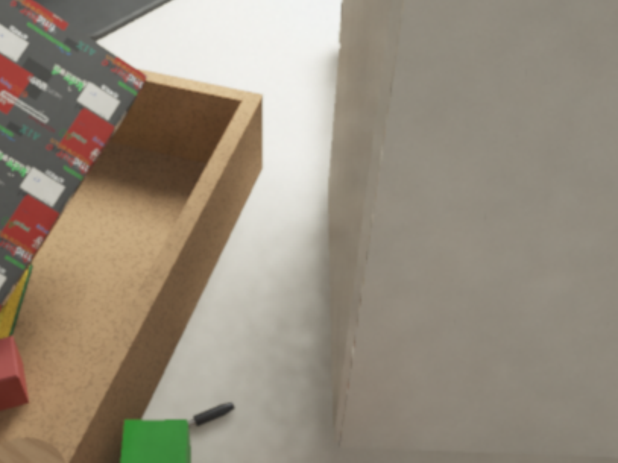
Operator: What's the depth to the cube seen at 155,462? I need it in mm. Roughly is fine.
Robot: 461 mm
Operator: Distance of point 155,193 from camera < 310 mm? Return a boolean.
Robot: false
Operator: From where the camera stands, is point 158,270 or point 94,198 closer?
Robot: point 158,270
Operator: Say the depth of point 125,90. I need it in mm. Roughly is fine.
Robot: 541 mm
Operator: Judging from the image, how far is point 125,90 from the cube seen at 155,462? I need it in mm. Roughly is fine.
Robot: 237 mm
